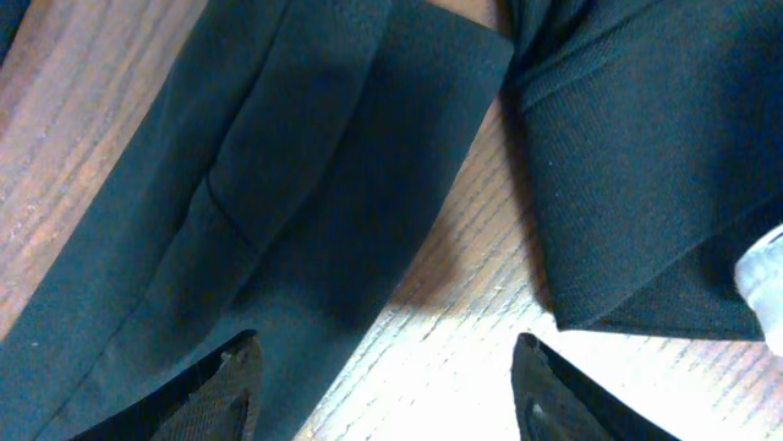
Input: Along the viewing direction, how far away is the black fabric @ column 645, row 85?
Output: 103 mm.
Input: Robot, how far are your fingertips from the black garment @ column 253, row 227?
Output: 58 mm.
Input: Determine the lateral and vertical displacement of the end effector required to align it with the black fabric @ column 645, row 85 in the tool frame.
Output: Right by 67 mm, up by 60 mm.
